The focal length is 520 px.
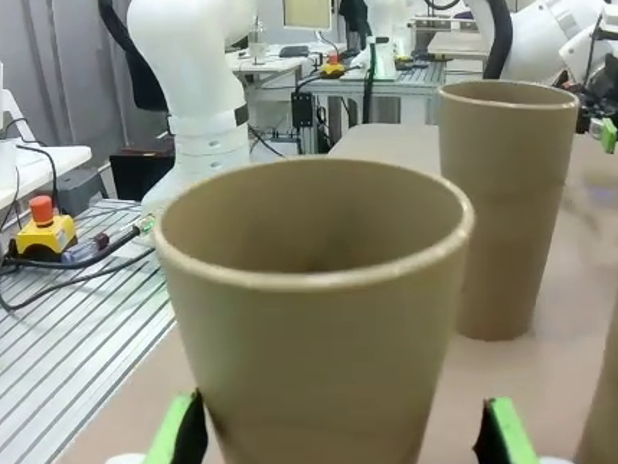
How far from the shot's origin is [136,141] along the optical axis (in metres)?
4.492

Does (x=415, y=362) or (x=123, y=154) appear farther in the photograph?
(x=123, y=154)

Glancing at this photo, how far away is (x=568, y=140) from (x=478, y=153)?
0.055m

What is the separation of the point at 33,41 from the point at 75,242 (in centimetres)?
306.3

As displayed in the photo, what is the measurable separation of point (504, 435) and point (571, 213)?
0.470 meters

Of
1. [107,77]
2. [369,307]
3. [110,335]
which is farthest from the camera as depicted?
[107,77]

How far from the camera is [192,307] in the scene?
11.4cm

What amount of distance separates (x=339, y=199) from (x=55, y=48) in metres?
3.884

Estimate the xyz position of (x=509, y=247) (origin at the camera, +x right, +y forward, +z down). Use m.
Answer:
(0.122, 0.300, 0.009)

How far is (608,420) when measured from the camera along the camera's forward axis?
0.466 feet

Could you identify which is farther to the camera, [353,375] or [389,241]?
[389,241]

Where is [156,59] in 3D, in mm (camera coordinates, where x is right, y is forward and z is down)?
(-194, 613, -220)

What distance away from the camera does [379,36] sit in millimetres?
2188

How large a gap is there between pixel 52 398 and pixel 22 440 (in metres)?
0.065

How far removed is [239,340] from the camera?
0.110 metres

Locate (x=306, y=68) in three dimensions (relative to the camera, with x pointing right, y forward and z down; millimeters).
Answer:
(-13, 2448, -802)

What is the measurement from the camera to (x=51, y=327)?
0.600 metres

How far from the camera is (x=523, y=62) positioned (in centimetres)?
58.0

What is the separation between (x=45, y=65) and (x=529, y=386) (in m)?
3.819

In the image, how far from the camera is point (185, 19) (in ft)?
1.887

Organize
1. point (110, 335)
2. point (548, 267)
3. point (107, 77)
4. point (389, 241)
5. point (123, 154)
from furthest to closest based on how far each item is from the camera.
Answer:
point (107, 77) → point (123, 154) → point (110, 335) → point (548, 267) → point (389, 241)

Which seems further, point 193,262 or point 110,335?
point 110,335

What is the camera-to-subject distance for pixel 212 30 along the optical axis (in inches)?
24.40
